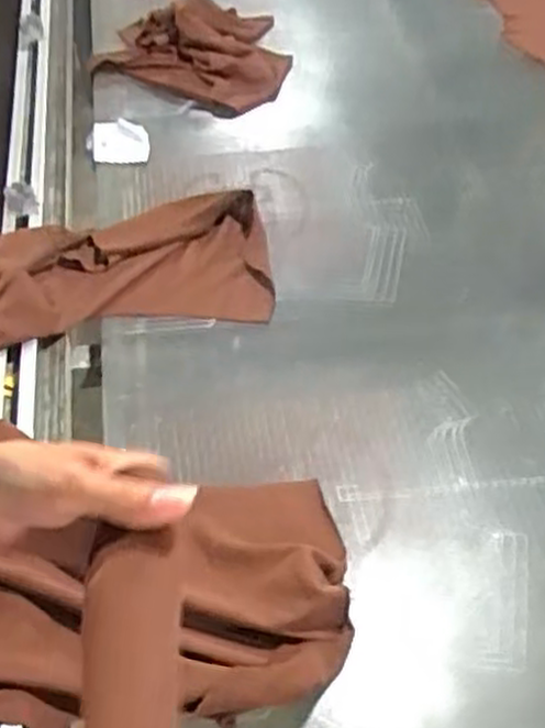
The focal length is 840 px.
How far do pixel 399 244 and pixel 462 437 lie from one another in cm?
30.3

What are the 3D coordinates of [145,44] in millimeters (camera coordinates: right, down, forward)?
(-211, -513, 1453)

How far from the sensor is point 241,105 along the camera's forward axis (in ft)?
4.396

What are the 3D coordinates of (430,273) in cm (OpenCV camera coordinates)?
(19.7, -11.0, 111.9)

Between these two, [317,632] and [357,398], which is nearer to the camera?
[317,632]

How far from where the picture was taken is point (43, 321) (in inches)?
38.21

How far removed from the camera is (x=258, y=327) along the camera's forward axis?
102.8 cm

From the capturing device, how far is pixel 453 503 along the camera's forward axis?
34.04 inches

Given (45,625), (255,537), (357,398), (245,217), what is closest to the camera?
(45,625)

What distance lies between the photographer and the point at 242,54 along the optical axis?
1.445m

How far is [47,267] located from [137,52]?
58.4cm

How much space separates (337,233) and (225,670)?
61.9cm

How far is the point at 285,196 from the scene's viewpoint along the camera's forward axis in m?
1.205

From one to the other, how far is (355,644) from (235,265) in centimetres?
53.4

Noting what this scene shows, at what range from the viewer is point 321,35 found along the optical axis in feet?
5.132

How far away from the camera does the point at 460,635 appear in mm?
753

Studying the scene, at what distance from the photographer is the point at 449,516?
85.3 cm

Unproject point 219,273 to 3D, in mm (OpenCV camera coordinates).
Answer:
(-69, -112, 1096)

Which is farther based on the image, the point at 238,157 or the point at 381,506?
the point at 238,157

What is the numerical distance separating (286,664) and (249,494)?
0.646ft

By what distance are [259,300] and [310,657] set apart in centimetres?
49.5

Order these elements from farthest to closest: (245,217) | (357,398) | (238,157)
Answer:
(238,157) → (245,217) → (357,398)

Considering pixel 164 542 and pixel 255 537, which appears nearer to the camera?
pixel 164 542
